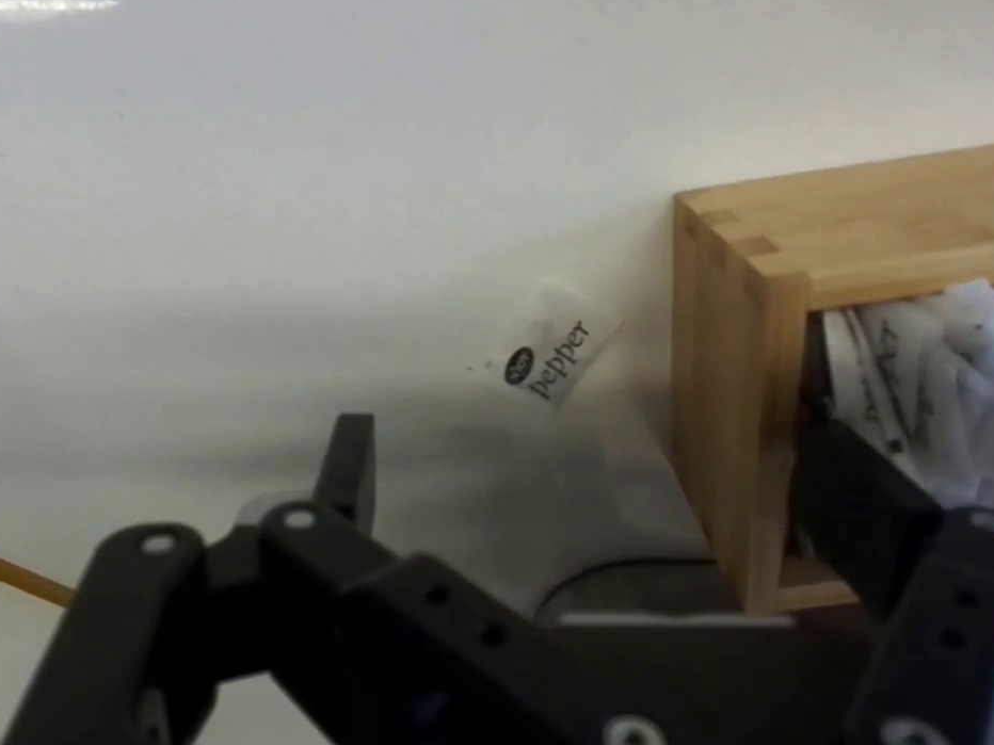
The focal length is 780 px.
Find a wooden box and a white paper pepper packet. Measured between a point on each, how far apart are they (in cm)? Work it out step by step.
Wooden box: pixel (824, 240), depth ≈ 16.1 cm
White paper pepper packet: pixel (559, 327), depth ≈ 21.8 cm
Difference across the image ≈ 4.8 cm
Depth difference = 21.8 − 16.1 = 5.7 cm
Total distance = √(difference across the image² + depth difference²) = √(4.8² + 5.7²) = 7.5 cm
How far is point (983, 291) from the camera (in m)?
0.144
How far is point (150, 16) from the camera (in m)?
0.178
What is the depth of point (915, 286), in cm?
14.8
